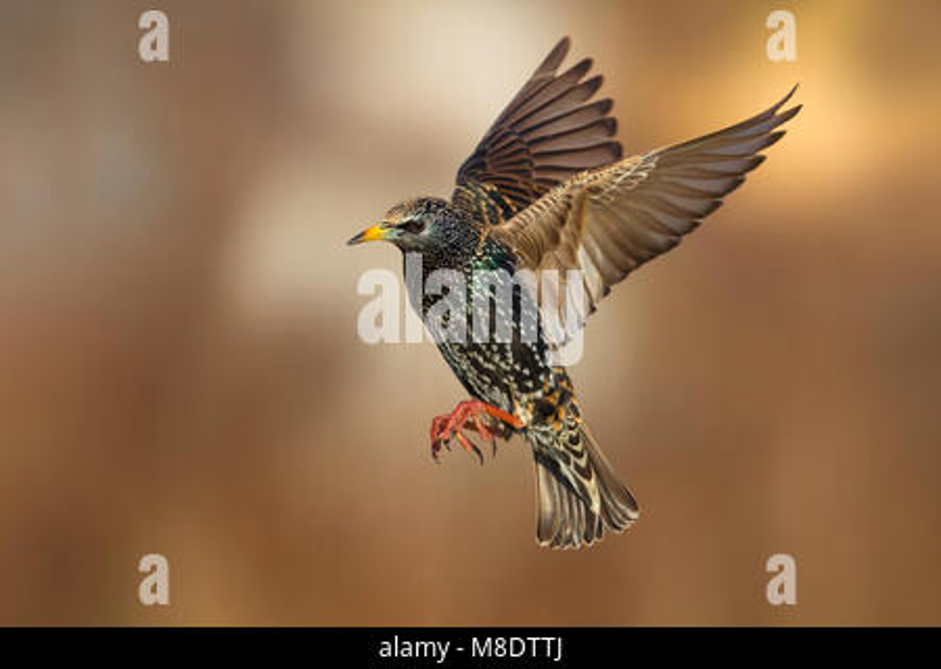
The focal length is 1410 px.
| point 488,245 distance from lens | 61.6 centimetres. |
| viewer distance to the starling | 61.7 centimetres. |
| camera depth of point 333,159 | 77.4 centimetres. |
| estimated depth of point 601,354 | 75.7 centimetres. |
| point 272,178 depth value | 79.4 centimetres. |
